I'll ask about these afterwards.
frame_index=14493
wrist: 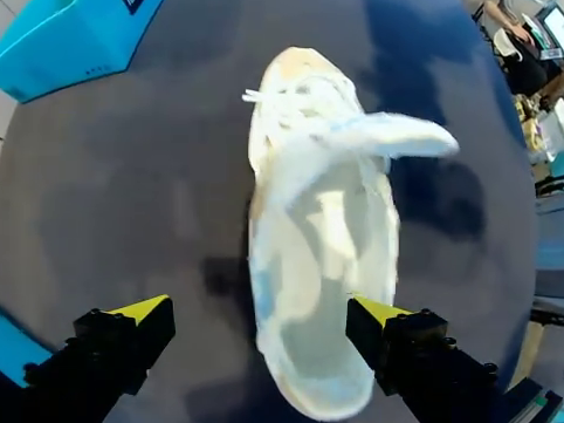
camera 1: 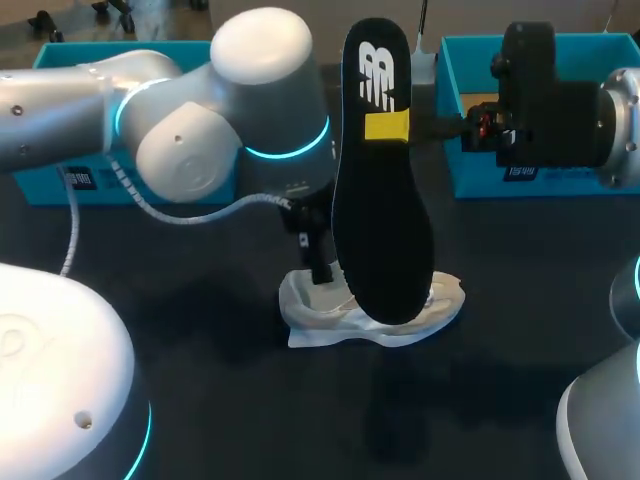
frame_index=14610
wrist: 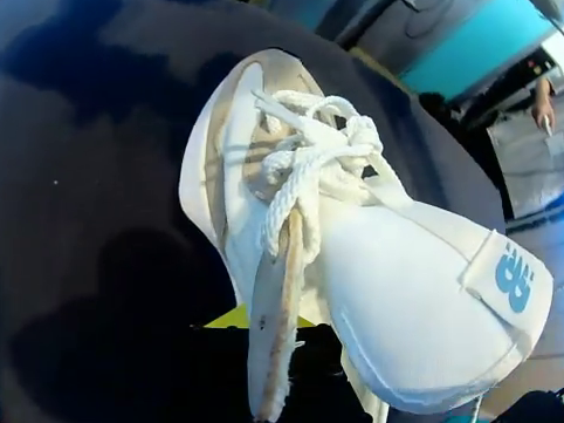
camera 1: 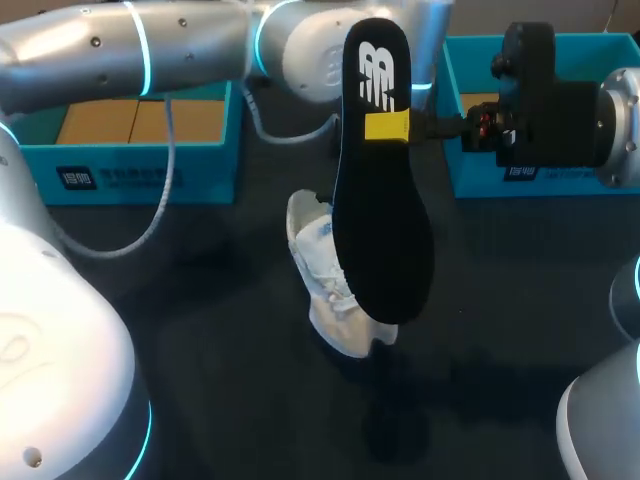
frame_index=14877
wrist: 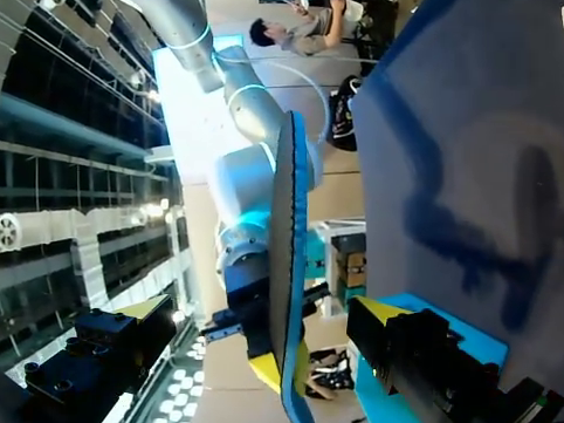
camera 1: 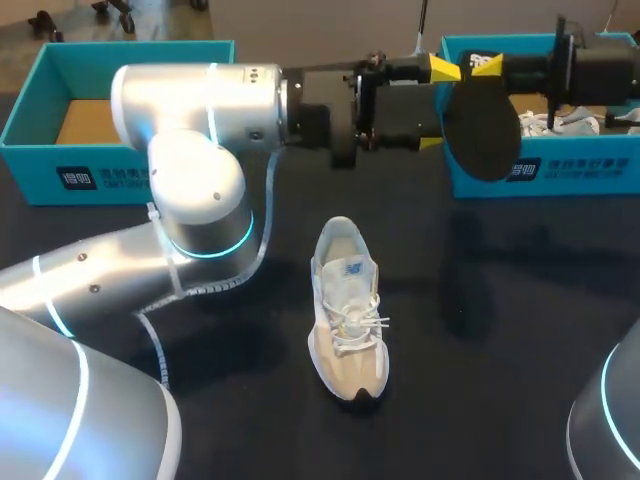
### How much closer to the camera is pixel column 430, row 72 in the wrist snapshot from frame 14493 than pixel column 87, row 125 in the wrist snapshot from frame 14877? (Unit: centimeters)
319.1 cm

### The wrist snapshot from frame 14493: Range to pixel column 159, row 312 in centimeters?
8.8 cm

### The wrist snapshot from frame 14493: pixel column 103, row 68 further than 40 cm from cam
no

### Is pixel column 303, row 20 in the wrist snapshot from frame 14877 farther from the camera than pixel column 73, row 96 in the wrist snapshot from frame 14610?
yes

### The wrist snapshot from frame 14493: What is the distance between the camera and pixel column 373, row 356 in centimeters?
7.6 cm

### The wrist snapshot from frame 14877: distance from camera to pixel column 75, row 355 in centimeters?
4.4 cm

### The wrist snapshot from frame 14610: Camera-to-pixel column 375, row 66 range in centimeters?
189.9 cm

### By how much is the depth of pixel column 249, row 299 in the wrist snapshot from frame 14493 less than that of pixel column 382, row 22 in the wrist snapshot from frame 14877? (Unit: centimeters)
127.6 cm

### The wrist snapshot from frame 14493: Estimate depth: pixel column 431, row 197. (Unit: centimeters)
23.4 cm

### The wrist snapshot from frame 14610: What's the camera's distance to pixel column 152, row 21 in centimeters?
23.5 cm

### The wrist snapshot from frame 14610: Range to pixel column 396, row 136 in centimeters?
35.6 cm

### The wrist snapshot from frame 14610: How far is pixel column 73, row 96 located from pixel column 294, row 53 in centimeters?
30.3 cm

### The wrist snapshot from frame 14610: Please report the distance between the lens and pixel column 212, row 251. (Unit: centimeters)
20.0 cm

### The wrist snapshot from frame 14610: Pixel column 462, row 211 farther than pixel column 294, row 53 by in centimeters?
9.0 cm

